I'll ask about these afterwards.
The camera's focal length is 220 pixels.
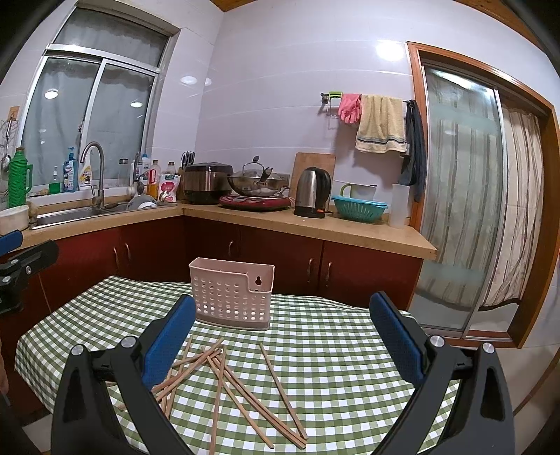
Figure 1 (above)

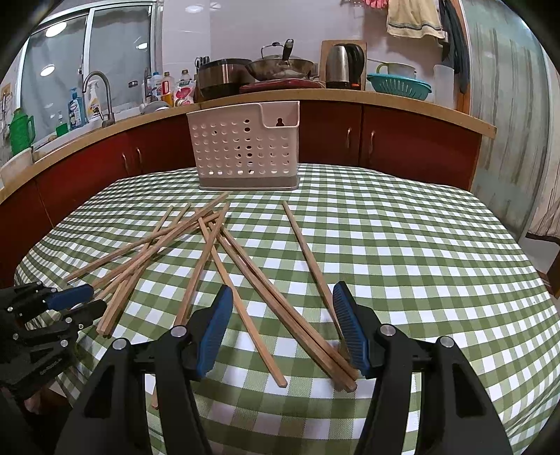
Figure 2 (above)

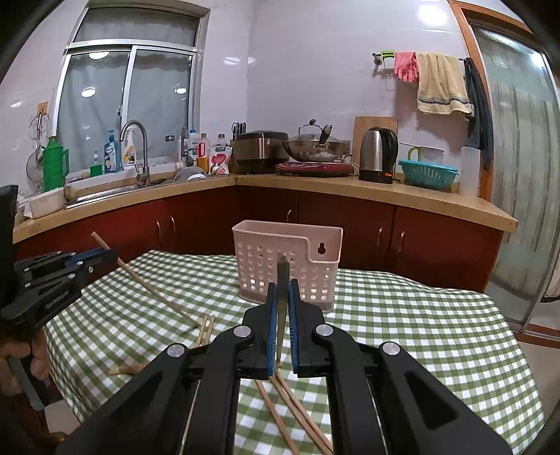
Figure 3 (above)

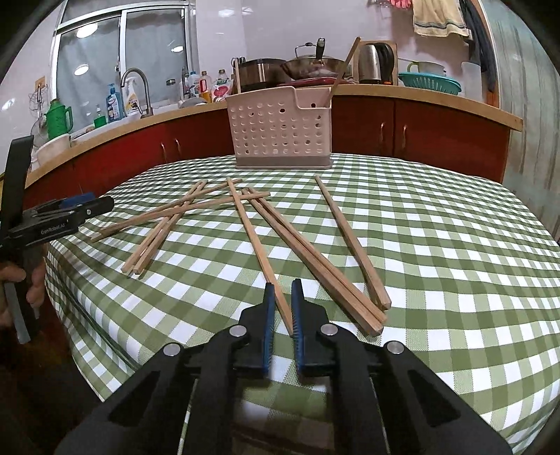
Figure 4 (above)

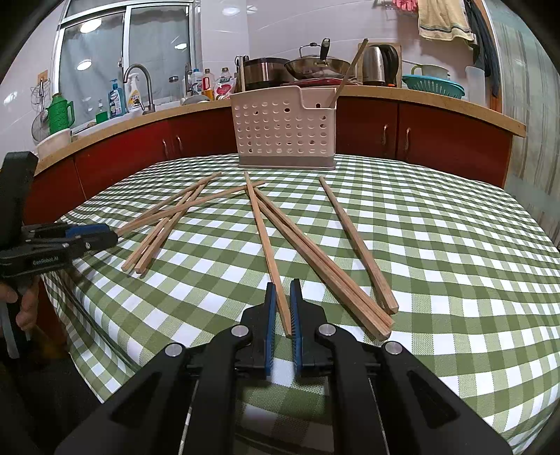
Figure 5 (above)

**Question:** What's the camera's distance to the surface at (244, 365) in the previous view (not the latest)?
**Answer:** approx. 67 mm

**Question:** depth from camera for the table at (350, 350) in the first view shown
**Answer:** approx. 401 mm

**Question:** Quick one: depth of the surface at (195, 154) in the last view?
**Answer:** approx. 806 mm

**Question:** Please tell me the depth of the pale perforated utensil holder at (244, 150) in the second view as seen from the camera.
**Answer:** approx. 311 mm

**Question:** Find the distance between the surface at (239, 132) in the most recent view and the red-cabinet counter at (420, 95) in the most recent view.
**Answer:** approx. 491 mm

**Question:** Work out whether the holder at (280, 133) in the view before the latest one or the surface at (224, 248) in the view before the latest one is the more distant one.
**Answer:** the holder at (280, 133) in the view before the latest one

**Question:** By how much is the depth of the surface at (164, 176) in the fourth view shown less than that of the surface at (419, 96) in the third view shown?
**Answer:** 279 mm

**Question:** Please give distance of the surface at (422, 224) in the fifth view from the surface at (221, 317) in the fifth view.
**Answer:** approx. 200 mm

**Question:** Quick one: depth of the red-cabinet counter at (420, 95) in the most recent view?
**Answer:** approx. 394 mm

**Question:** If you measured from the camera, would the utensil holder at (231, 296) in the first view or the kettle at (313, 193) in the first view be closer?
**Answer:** the utensil holder

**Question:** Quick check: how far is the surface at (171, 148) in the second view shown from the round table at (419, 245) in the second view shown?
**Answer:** approx. 919 mm

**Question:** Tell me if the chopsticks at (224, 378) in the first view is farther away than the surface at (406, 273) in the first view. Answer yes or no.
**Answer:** no

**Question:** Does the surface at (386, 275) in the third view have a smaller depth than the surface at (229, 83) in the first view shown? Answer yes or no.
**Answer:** yes

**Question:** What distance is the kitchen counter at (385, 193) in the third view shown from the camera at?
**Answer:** approx. 564 mm

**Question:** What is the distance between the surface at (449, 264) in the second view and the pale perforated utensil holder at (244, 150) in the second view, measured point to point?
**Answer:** approx. 320 mm

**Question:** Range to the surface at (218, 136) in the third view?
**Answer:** approx. 1227 mm

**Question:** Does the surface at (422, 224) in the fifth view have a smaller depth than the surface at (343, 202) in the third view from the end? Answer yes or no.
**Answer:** yes

